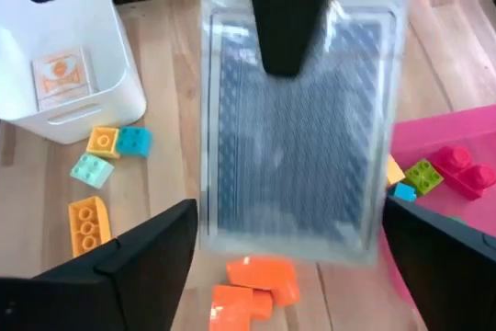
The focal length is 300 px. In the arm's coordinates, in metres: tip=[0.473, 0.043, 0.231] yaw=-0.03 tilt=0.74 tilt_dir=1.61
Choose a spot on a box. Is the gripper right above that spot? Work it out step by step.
Box: pixel (292, 138)
Spot straight below the gripper: (298, 216)
Offset right in the picture: about -0.001 m
Offset up in the picture: about 0.022 m
Picture right, in the arm's axes = (cos(yaw), sin(yaw)) = (cos(-0.03), sin(-0.03)) = (1.000, -0.030)
Picture up, in the arm's axes = (-sin(yaw), cos(yaw)) = (0.030, 1.000)
Move = offset right * picture right + offset up * picture up = -0.001 * (1.000, -0.030) + 0.022 * (0.030, 1.000) = (0.000, 0.022) m
New position = tip + move = (0.473, 0.043) + (0.000, 0.022) = (0.473, 0.065) m
Length of the move = sqrt(0.000^2 + 0.022^2) = 0.022 m
Lined up (within 0.02 m)? 0.022 >= 0.02, so no
